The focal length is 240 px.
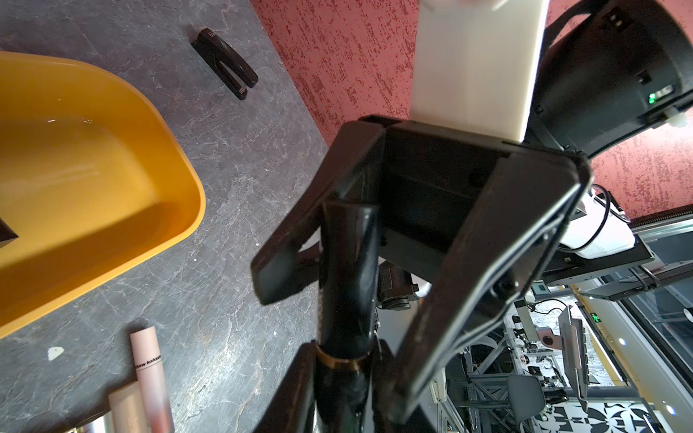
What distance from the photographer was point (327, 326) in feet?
0.25

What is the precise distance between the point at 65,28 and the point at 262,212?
289 mm

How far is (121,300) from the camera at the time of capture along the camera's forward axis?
23.3 cm

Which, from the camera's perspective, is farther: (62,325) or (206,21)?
(206,21)

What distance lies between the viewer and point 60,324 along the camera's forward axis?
7.78 inches

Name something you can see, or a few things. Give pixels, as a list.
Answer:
- black lipstick (348,262)

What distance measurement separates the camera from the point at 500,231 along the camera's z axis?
6.7cm

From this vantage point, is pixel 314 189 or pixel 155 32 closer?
pixel 314 189

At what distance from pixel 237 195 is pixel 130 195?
0.14 meters

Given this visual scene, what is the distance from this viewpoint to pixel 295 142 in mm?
563

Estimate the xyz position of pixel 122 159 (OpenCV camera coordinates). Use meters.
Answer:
(-0.242, -0.057, 0.266)

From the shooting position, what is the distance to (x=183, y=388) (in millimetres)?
250

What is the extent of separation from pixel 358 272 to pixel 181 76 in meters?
0.44

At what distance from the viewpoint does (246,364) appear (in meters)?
0.31

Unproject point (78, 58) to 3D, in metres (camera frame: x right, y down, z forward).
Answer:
(-0.289, -0.160, 0.265)

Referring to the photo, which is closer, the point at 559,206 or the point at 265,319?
the point at 559,206

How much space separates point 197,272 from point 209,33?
0.36 meters

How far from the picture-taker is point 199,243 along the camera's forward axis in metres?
0.31
